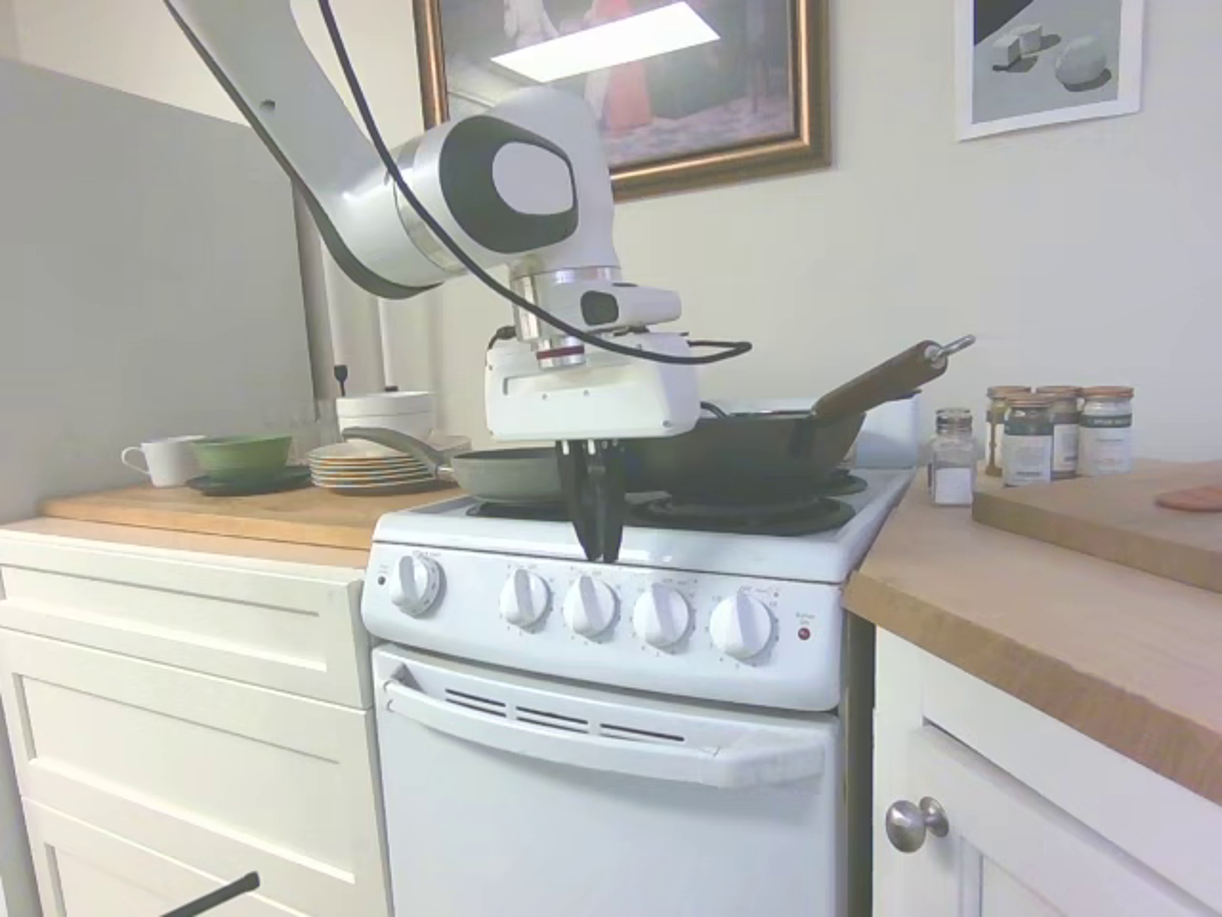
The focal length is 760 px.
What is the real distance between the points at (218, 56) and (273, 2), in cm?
4.6
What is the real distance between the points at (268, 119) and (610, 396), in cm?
28.7
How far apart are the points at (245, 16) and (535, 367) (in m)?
0.288
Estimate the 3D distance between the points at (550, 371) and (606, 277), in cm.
8.6
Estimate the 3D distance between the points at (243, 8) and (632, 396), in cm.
32.8
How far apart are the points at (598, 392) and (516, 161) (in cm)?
16.9
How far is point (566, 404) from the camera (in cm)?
58.5
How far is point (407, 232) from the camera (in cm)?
49.4
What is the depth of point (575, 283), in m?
0.544
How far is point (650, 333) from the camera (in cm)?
52.3
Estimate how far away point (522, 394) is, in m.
0.617
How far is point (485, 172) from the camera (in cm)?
46.1
